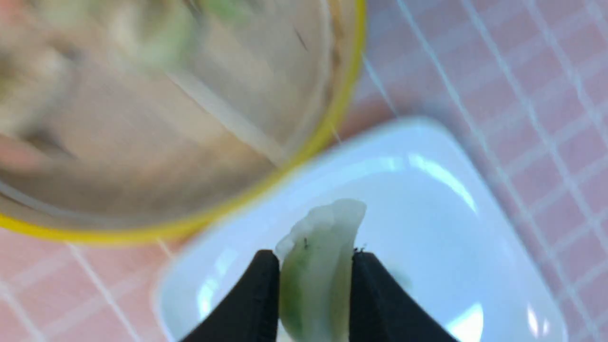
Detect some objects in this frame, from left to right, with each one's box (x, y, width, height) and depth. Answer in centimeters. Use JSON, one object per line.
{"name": "bamboo steamer basket", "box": [0, 0, 365, 243], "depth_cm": 26.8}
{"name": "white square plate", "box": [154, 119, 414, 223], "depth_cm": 31.9}

